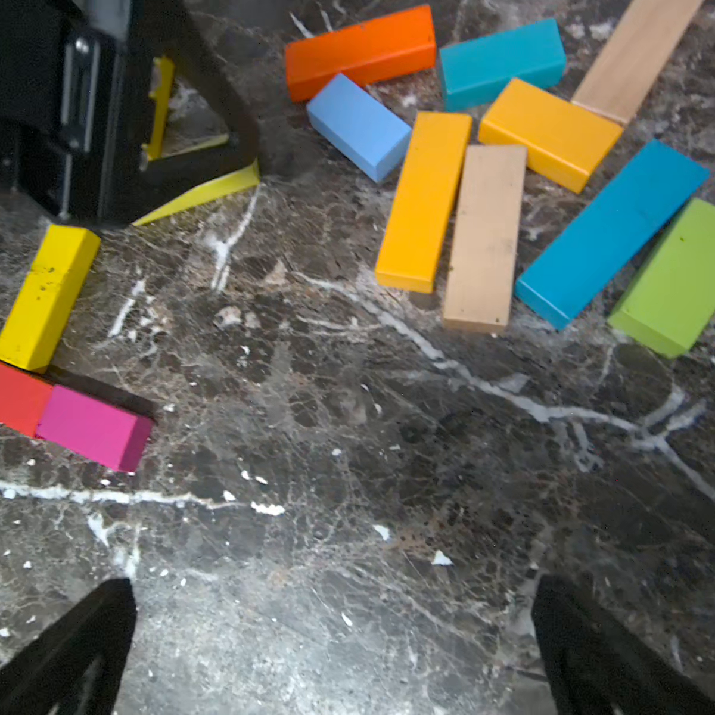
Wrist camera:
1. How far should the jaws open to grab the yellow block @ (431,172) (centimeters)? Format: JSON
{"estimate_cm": 3.0}
